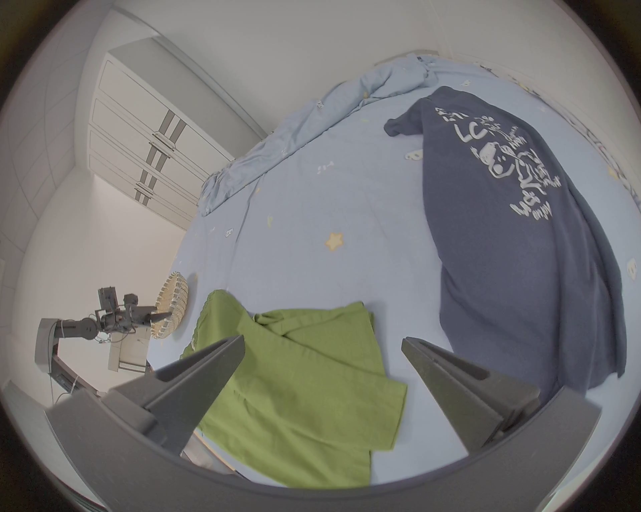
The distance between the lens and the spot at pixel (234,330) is 0.30 m.
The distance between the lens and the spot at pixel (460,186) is 0.19 m.
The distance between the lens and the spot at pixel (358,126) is 0.44 m.
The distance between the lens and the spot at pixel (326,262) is 0.28 m.
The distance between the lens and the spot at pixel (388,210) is 0.26 m.
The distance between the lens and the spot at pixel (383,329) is 0.19 m.
